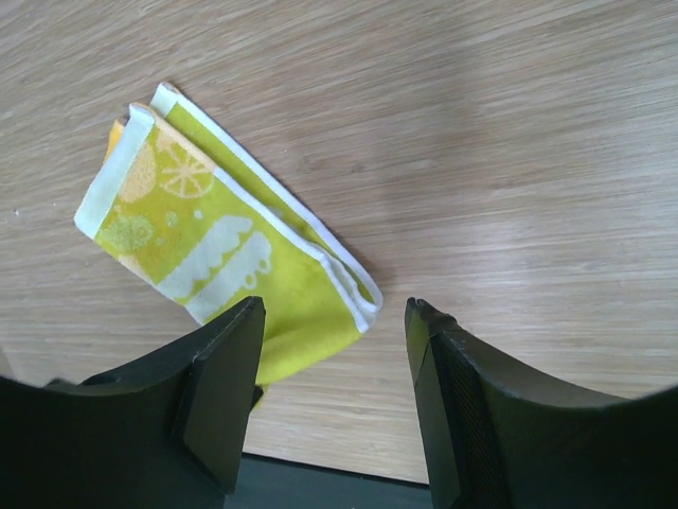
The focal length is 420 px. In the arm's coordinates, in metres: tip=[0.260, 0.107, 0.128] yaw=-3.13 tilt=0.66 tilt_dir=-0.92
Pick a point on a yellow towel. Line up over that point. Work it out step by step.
Yellow towel: at (173, 214)
Where the gripper would land: (417, 223)
Gap right in the image ≈ -0.179 m
Gap up in the image ≈ -0.012 m (measured parallel to the ground, though from here the point appears above the landing spot)
Image right, in the arm's axes = (cos(yaw), sin(yaw)) = (cos(-3.13), sin(-3.13)) = (-1.000, -0.012)
Image up, in the arm's axes = (-sin(yaw), cos(yaw)) = (0.012, -1.000)
Move = gap right * image right + gap up * image up = -0.179 * (-1.000, -0.012) + (-0.012) * (0.012, -1.000) = (0.179, 0.014) m
New position = tip + move = (0.260, 0.107) + (0.179, 0.014) = (0.439, 0.121) m
Length of the move = sqrt(0.179^2 + 0.014^2) = 0.180 m
Lined up already (within 0.02 m)? 0.180 >= 0.02, so no
